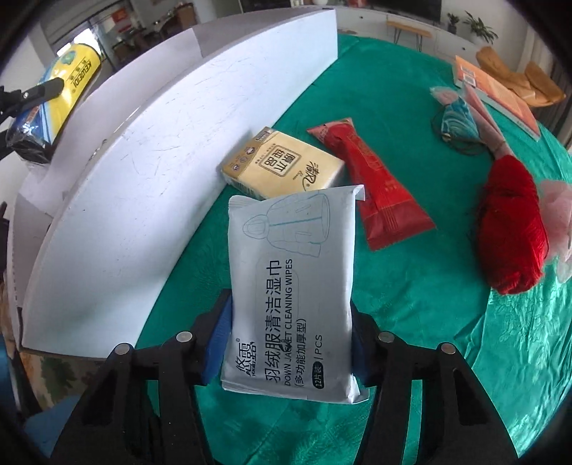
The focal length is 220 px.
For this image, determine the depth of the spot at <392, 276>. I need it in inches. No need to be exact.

5in.

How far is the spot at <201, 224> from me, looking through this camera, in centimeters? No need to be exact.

16cm.

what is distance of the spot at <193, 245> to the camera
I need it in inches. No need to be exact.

6in.

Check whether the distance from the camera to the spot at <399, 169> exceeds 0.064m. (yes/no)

Yes.

